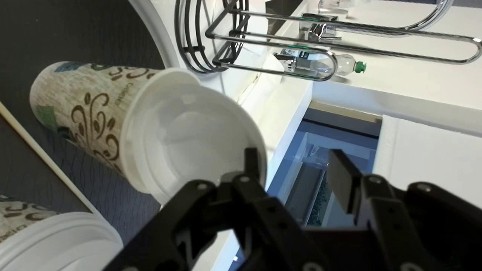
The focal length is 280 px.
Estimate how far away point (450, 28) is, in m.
0.929
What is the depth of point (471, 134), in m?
0.702
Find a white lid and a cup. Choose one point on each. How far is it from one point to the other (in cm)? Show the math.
White lid: at (191, 133), depth ≈ 18.3 cm
Cup: at (156, 124), depth ≈ 17.9 cm
Offset in the image plane ≈ 2.2 cm
Depth offset = 18.3 - 17.9 = 0.4 cm
Straight-line distance = sqrt(offset in the image plane^2 + depth offset^2) = sqrt(2.2^2 + 0.4^2) = 2.2 cm
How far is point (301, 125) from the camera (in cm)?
91.5
